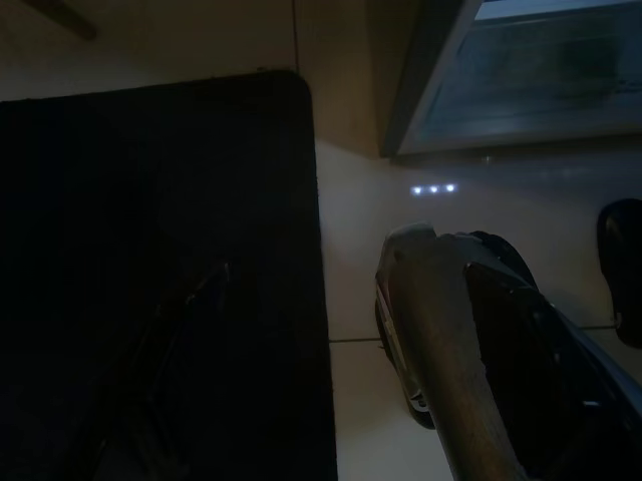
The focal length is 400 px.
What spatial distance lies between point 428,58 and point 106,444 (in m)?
0.27

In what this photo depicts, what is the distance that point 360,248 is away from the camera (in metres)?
0.56

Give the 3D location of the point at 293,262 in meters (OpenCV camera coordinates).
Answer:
(-0.039, 0.027, 0.568)

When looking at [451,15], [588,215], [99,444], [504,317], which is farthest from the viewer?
[588,215]

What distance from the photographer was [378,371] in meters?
0.55

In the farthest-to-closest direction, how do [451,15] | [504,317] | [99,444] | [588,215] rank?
[588,215] → [451,15] → [504,317] → [99,444]

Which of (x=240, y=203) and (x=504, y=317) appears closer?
(x=504, y=317)

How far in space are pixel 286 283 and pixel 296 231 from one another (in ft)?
0.24

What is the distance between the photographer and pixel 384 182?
0.56 m

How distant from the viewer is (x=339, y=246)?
22.19 inches

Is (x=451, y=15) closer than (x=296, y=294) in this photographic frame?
Yes

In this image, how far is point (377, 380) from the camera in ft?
1.81

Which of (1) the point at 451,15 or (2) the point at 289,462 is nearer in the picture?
(1) the point at 451,15

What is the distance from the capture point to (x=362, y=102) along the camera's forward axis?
564 millimetres

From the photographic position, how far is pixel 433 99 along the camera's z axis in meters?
0.35

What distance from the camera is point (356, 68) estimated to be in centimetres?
56.5

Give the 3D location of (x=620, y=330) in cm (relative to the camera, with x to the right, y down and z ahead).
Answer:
(39.6, 11.5, 52.2)

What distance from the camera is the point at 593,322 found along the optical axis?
53.3 centimetres

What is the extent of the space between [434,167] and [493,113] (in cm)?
12.0

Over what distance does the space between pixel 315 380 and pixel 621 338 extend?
413 mm

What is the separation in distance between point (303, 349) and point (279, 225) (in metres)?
0.18

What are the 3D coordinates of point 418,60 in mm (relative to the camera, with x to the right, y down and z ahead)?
(66, -123, 267)

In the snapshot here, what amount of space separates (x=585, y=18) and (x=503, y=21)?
5.6cm
